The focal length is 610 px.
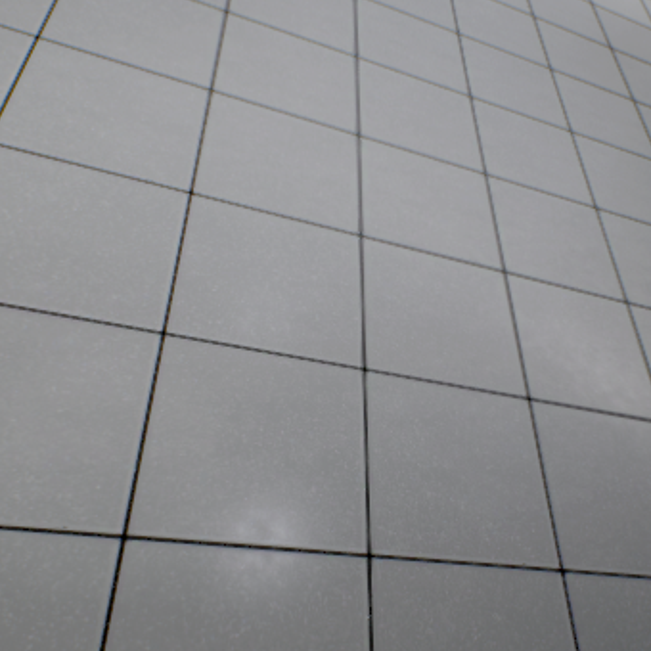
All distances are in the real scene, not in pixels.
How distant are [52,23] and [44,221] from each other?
834mm

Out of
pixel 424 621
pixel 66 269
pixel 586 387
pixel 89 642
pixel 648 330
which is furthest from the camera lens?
pixel 648 330

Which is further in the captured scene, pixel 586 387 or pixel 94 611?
pixel 586 387

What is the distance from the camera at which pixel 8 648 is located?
1032 millimetres

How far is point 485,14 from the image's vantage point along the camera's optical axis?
127 inches

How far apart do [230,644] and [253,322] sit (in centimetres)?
78

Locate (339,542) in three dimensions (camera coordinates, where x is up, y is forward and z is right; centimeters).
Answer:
(-48, 129, 3)

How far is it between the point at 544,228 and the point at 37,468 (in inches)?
71.4

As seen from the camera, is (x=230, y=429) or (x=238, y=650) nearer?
(x=238, y=650)

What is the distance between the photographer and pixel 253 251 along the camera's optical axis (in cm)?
176

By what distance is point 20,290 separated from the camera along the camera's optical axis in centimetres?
148

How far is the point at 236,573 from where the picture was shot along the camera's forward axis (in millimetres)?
1198

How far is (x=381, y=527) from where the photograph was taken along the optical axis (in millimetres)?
1338

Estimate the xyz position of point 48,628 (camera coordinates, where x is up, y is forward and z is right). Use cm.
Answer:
(-53, 106, -48)

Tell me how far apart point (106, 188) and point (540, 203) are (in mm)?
1517

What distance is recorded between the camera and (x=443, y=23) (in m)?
2.99

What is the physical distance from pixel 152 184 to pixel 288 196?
15.2 inches

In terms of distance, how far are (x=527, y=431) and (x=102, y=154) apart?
1.40 metres

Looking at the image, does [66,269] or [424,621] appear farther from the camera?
[66,269]

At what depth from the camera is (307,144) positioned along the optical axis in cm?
213

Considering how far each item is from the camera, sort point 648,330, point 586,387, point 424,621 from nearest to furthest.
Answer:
point 424,621 < point 586,387 < point 648,330

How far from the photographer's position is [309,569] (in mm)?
1237

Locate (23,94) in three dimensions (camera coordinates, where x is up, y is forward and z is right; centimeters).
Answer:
(61, 188, -81)
